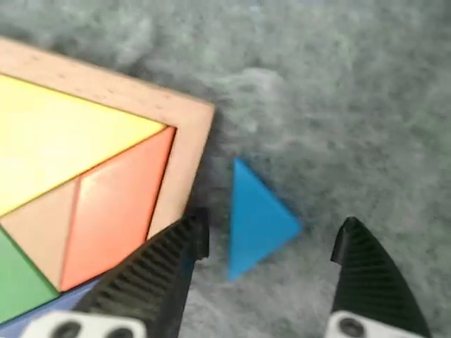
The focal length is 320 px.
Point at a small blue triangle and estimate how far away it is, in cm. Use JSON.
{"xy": [257, 222], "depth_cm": 11.9}
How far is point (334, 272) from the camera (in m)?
0.13
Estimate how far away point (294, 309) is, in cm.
13.6
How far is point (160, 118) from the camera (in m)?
0.10
